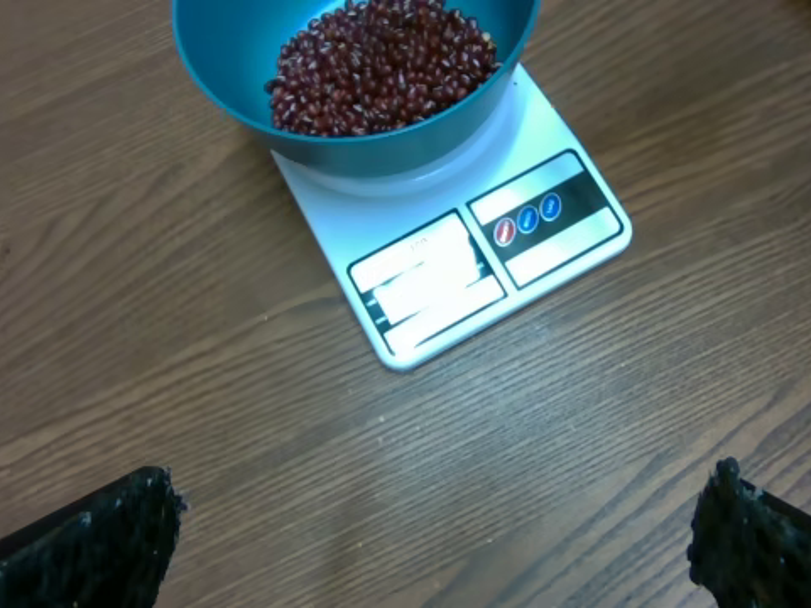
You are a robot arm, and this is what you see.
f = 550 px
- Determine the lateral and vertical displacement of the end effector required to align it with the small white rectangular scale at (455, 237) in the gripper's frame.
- Right 0.6 cm; down 2.4 cm
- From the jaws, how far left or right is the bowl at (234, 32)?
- Left 10.9 cm
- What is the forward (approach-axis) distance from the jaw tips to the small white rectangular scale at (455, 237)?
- 20.8 cm
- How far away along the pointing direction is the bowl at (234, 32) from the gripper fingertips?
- 24.3 cm
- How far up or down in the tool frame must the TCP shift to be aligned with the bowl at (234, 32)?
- Up 7.5 cm
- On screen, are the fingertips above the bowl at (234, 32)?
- No
